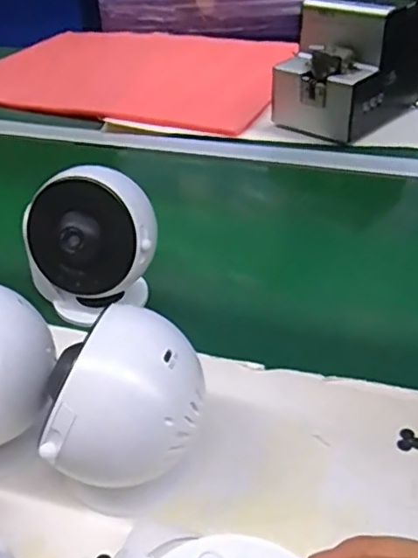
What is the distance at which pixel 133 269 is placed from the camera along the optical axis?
499 millimetres

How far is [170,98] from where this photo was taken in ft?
3.743

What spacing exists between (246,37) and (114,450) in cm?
103.1

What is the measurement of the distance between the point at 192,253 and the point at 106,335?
104.2cm

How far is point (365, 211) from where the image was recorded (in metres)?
0.969

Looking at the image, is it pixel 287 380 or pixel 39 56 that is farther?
pixel 39 56

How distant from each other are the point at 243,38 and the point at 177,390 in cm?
99.3

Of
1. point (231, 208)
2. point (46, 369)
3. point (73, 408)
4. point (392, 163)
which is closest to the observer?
point (73, 408)

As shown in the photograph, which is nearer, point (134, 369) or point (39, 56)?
point (134, 369)

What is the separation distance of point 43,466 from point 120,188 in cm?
22.2

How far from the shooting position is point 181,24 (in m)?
1.202

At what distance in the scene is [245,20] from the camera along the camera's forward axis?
1.174 meters

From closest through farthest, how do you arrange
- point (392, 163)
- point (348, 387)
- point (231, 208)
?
point (348, 387)
point (392, 163)
point (231, 208)

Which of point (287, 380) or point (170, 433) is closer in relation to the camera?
point (170, 433)

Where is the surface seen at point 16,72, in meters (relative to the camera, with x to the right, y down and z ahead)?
(-0.350, -0.372, 1.130)

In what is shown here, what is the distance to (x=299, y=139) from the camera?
2.727 ft

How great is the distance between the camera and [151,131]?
87.2 centimetres

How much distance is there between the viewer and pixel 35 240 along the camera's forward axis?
505mm

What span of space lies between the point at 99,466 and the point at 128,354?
66 mm

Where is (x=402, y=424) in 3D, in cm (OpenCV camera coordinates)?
(13.4, 10.2, 42.7)

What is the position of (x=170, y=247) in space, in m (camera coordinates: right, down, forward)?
(-0.086, -0.066, 1.349)

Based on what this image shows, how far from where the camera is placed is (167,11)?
3.912 ft

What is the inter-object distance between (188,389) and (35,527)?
5.75 inches
